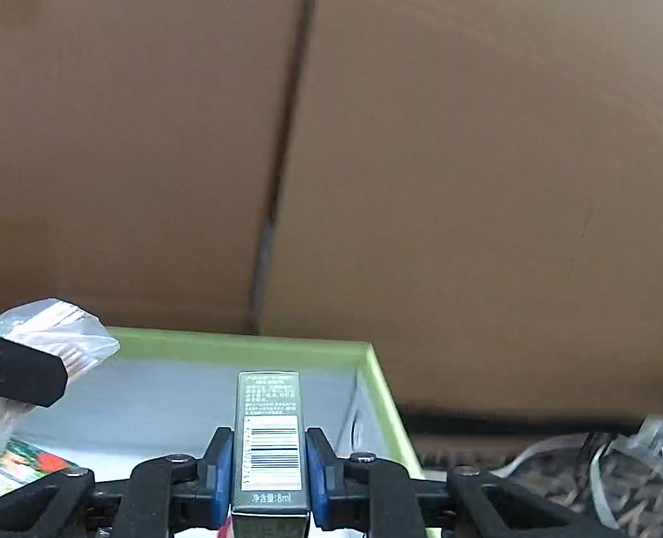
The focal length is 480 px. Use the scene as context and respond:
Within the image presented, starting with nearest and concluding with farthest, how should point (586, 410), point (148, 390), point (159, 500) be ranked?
1. point (159, 500)
2. point (148, 390)
3. point (586, 410)

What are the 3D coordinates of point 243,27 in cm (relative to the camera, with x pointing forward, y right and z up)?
(22.5, -4.2, 12.9)

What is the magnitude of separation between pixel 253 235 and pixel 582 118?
0.231m

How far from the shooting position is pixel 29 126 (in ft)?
0.706

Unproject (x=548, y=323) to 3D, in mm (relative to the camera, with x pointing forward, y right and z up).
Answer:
(338, 168, -37)

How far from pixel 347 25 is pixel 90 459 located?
293 mm

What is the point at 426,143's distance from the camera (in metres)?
0.267

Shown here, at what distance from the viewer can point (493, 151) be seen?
27.6 centimetres

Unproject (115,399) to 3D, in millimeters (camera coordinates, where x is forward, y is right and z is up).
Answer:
(248, -124, -75)

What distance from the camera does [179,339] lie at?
0.244 metres

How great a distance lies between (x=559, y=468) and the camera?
0.346m

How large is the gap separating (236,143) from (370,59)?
0.087 metres

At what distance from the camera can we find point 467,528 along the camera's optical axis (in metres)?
0.071

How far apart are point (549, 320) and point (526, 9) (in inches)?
8.69

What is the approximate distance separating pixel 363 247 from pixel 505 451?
0.226m

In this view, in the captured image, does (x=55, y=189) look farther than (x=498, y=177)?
No

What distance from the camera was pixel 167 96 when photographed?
9.06 inches

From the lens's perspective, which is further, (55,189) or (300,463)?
(55,189)

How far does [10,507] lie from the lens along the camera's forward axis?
0.063m

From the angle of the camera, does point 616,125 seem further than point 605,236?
No

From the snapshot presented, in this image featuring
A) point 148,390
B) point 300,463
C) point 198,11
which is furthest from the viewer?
point 148,390

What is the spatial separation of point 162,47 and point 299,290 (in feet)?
0.531

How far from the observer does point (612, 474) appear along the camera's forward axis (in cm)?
34.7
